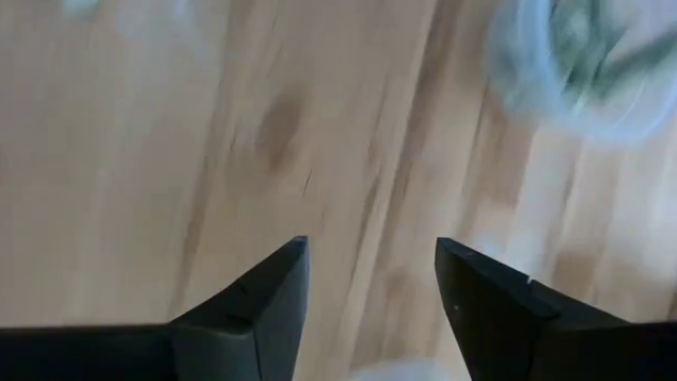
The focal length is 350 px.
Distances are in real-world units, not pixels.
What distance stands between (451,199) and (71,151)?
0.608ft

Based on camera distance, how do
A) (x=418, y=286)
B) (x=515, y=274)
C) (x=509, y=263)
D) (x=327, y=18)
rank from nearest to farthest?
(x=515, y=274) < (x=327, y=18) < (x=418, y=286) < (x=509, y=263)

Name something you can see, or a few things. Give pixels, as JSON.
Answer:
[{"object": "round clear cup", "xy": [579, 62]}]

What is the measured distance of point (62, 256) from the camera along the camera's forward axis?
0.461 feet

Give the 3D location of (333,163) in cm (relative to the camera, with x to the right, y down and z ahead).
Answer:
(-0.2, -1.4, 17.6)

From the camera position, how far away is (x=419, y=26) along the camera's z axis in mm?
188

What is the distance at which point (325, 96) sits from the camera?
17.3 centimetres

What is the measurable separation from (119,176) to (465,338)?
0.144 metres

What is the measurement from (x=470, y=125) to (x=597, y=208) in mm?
126

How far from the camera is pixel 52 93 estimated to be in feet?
0.447

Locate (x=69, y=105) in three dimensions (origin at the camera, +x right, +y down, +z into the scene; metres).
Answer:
(-0.107, -0.034, 0.138)

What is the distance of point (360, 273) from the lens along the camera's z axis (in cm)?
18.5

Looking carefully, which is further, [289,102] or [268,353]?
[289,102]

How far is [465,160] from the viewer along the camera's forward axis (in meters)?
0.203

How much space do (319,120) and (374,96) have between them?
0.033m

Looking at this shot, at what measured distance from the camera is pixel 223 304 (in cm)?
6.6

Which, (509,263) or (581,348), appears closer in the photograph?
(581,348)

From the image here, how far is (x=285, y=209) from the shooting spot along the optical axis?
17.0 centimetres
